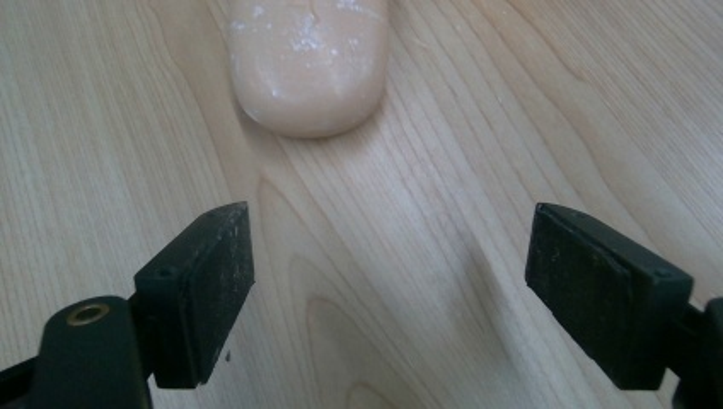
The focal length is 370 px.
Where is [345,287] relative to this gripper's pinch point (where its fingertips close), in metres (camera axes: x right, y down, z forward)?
(-0.014, 0.021, 0.011)

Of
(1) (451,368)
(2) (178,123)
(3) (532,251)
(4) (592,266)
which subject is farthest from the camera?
(2) (178,123)

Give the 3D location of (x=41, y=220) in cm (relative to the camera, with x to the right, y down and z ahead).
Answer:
(-11.5, 0.6, 13.3)

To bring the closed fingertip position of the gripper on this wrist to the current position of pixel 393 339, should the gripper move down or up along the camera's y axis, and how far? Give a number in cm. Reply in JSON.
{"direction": "down", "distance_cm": 3.7}

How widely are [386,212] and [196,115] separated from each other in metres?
0.083

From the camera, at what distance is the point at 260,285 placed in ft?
0.408

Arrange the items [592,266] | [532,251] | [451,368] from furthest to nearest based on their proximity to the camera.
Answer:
1. [451,368]
2. [532,251]
3. [592,266]

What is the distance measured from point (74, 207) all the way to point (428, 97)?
138mm

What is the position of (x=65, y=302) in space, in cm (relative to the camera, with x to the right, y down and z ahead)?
(-10.0, 3.3, 12.4)

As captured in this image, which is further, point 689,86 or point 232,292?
point 689,86

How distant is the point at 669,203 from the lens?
0.130 metres

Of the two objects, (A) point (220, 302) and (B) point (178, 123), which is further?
(B) point (178, 123)

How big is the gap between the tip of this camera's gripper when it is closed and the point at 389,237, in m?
0.017

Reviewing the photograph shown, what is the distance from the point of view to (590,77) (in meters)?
0.145

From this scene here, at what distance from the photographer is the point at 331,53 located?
0.120 meters

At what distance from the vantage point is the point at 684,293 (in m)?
0.061

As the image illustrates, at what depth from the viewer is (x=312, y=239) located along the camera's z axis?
0.128 m

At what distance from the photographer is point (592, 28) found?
152 mm

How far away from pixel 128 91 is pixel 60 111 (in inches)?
1.08

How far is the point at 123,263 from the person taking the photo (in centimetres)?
12.8

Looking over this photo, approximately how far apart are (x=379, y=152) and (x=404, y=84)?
0.102 feet

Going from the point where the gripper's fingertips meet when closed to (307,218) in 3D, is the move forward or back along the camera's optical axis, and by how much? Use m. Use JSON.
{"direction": "forward", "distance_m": 0.018}

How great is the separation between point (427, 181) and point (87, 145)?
130 millimetres

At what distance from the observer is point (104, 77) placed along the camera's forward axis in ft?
0.490

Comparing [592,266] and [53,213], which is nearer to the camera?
[592,266]

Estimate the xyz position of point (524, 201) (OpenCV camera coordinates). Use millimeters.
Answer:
(58, -1, 131)

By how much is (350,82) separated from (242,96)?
0.121ft
